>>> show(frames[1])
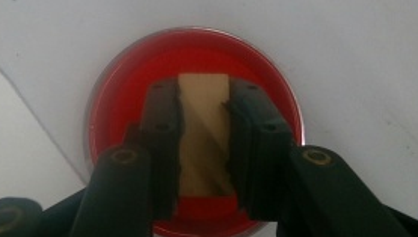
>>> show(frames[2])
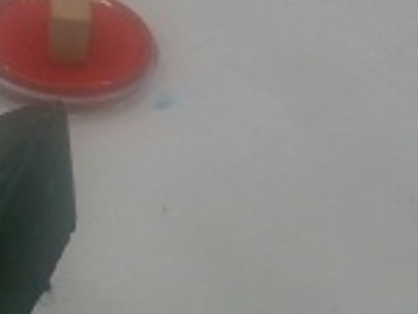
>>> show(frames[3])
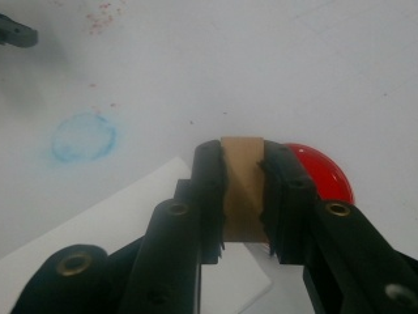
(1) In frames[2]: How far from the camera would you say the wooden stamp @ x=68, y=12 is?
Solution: About 23.4 centimetres.
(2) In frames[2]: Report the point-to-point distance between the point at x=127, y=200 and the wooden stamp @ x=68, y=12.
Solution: They're about 7.6 centimetres apart.
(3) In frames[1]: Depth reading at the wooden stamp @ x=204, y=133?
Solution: Close to 9.5 centimetres.
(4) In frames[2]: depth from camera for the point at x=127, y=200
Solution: It's roughly 22.5 centimetres from the lens.
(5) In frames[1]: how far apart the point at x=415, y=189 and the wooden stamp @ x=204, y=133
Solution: Best guess: 9.9 centimetres.
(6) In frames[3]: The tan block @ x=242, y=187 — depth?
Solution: Maybe 9.5 centimetres.
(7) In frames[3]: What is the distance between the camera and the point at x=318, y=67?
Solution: Its depth is about 25.8 centimetres.
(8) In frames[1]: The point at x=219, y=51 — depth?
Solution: It's roughly 12.6 centimetres from the lens.
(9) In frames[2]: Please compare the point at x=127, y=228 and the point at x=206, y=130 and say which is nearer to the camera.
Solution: The point at x=127, y=228 is in front.
